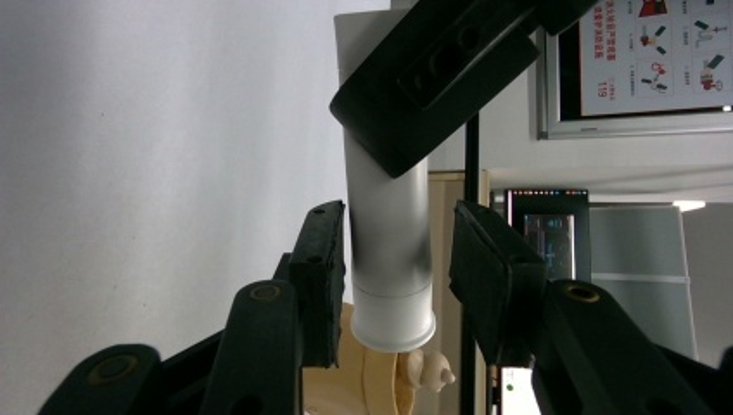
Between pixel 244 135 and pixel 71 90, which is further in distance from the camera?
pixel 244 135

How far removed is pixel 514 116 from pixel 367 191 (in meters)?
1.49

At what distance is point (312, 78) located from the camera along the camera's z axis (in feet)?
0.93

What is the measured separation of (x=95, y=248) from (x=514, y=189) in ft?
5.74

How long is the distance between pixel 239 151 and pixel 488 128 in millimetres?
1363

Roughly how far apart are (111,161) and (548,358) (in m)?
0.14

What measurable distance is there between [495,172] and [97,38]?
1.45 meters

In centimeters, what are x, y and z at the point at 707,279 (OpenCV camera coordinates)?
(155.0, 32.8, 169.1)

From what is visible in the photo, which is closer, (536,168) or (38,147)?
(38,147)

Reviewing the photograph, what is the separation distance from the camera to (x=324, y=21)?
300mm

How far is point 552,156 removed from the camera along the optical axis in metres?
1.38

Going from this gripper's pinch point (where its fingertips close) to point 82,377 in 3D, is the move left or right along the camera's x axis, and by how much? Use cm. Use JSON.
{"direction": "left", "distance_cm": 4.9}

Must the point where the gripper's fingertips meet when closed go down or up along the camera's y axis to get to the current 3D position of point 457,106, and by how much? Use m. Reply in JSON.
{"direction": "up", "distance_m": 0.027}

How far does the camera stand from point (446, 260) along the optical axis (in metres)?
1.39

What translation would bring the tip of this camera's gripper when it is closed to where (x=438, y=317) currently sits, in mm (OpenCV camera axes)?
(257, 398, 1266)

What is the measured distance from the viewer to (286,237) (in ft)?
0.81

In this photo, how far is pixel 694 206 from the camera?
1.74 meters

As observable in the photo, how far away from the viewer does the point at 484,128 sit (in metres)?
1.43

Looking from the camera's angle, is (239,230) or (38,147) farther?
(239,230)

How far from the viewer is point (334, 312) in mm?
78

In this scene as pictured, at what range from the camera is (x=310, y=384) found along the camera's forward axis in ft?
0.77

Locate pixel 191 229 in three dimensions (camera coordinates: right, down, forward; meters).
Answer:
(-0.078, 0.010, 0.167)

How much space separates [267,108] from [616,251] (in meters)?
2.03

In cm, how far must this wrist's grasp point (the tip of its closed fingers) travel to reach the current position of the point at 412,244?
2.3

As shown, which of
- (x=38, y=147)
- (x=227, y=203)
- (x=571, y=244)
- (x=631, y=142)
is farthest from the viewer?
(x=571, y=244)

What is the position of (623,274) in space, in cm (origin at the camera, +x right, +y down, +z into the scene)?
(122.1, 31.8, 176.9)

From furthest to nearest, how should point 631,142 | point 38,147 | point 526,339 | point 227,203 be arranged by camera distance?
point 631,142 → point 227,203 → point 38,147 → point 526,339
